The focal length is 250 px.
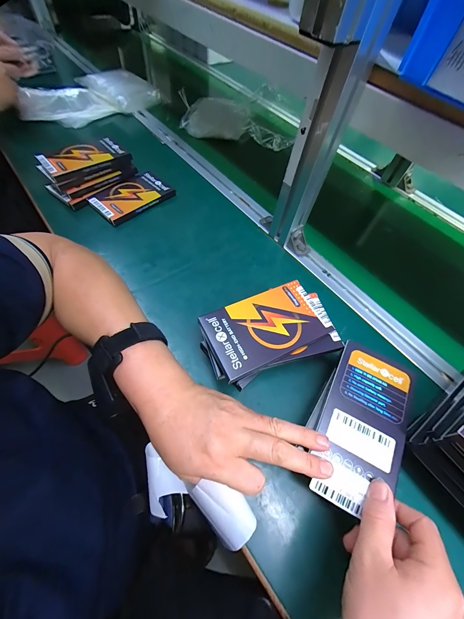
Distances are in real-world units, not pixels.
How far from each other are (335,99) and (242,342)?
0.268 m

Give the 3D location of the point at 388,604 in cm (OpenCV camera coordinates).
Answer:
(9.8, 18.5, 15.6)

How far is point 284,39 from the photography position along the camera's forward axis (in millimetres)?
332

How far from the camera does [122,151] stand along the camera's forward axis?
1.453 ft

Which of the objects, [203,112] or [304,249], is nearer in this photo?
[304,249]

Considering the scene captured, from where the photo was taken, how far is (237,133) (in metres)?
0.584

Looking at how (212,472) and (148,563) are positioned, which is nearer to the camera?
(212,472)

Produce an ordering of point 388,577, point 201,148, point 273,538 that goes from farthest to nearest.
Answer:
point 201,148 → point 273,538 → point 388,577

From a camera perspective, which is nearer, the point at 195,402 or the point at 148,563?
the point at 195,402

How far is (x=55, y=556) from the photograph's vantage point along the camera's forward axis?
195 millimetres

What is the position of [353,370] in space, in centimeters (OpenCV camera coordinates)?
(13.0, 6.5, 26.7)

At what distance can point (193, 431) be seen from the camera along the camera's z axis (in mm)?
208

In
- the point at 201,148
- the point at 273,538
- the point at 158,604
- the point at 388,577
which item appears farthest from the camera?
the point at 201,148

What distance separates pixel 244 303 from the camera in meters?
0.288

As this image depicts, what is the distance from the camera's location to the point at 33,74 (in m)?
0.543

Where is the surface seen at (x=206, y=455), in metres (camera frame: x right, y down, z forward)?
(-0.021, 0.118, 0.202)

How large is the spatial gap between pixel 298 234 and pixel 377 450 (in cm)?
31.4

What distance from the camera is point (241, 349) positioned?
0.256 m

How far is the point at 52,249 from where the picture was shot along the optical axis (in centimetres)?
26.9

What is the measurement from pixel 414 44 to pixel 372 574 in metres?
0.408

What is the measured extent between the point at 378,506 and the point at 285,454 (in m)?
0.083

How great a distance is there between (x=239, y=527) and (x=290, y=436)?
90 mm

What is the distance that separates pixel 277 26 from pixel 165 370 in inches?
17.08
